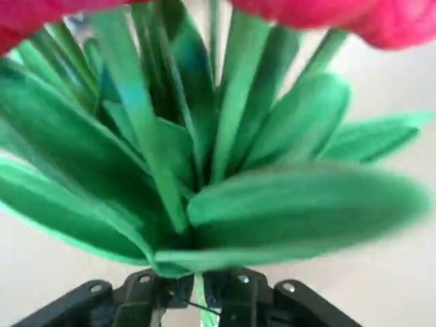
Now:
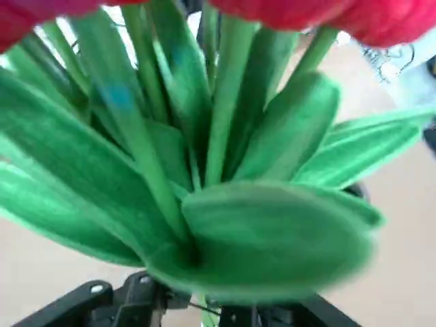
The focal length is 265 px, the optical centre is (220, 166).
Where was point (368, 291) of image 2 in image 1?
[343, 287]
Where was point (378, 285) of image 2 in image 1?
[356, 281]
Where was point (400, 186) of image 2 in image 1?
[415, 165]
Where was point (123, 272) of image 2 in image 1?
[53, 261]
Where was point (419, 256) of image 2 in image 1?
[415, 251]
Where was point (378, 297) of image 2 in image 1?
[353, 294]
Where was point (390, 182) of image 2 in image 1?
[402, 160]
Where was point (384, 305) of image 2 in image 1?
[358, 302]
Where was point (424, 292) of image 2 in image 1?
[410, 290]
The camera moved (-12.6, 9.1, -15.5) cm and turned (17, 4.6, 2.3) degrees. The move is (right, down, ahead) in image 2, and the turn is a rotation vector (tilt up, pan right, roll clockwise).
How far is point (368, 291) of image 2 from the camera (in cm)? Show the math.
In image 1: (343, 287)
Lens distortion: small
Corrected for the turn = (343, 287) rotated by (-17, -4.6, -2.3) degrees = (347, 387)
Disparity in y = 387 - 291 = 96 px
Pixels from centre = 387 - 166 = 221 px
Depth = (focal length · move down - pixels from centre · move ahead) / disparity = (265 · 9.1 - 221 · (-15.5)) / 96 = (2411.5 - (-3425.5)) / 96 = 5837 / 96 = 60.8 cm
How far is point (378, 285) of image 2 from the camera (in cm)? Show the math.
In image 1: (356, 281)
Lens distortion: small
Corrected for the turn = (356, 281) rotated by (-17, -4.6, -2.3) degrees = (360, 377)
Disparity in y = 377 - 285 = 92 px
Pixels from centre = 377 - 166 = 211 px
Depth = (focal length · move down - pixels from centre · move ahead) / disparity = (265 · 9.1 - 211 · (-15.5)) / 92 = (2411.5 - (-3270.5)) / 92 = 5682 / 92 = 61.8 cm
